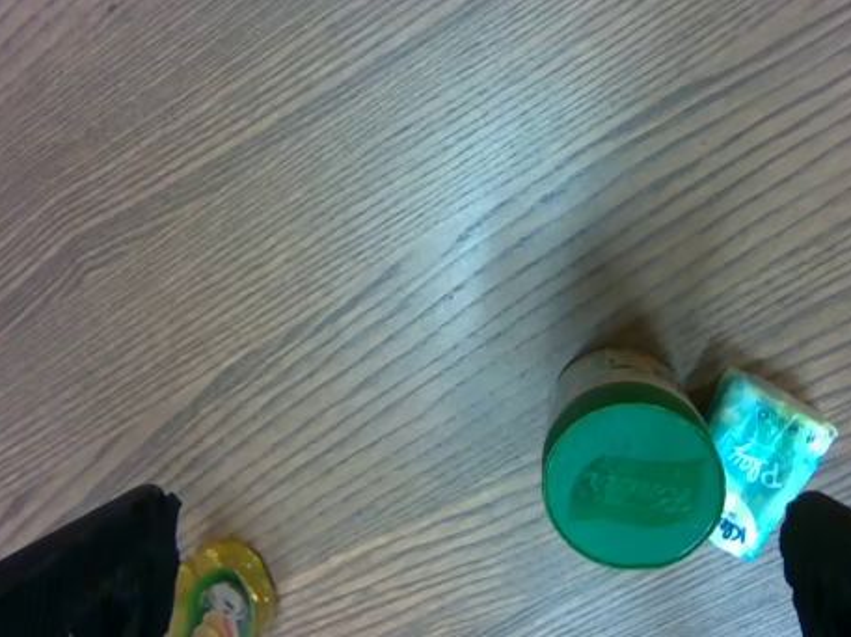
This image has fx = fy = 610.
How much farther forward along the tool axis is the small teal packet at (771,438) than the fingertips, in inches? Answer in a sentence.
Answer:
Counting only the direction the gripper points, the small teal packet at (771,438) is ahead of the jaw tips by 5.7 inches.
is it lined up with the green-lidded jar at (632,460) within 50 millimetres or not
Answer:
No.
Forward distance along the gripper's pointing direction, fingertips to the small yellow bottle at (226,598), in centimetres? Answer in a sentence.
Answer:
Along the tool axis, the small yellow bottle at (226,598) sits beyond the tool tip by 14.6 centimetres.
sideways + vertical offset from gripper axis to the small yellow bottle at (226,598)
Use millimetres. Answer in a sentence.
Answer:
To center the small yellow bottle at (226,598) on the tool axis, the gripper moves 141 millimetres left and 199 millimetres down.
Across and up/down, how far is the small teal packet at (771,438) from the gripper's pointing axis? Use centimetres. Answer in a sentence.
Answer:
To line the gripper up with the small teal packet at (771,438) in its own frame, it should move 12.1 centimetres right and 9.4 centimetres down.
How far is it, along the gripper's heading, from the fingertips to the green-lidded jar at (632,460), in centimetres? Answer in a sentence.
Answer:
The forward offset of the green-lidded jar at (632,460) from the gripper's fingertips along the tool axis is 10.0 centimetres.
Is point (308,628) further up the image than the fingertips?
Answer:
No.
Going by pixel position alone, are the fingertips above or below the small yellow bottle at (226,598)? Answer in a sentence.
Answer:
The fingertips appear above the small yellow bottle at (226,598) in the picture.
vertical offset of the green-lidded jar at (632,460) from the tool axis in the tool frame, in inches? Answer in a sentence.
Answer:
The TCP, moving up or down in the end effector's frame to center on the green-lidded jar at (632,460), needs to go 2.8 inches down.
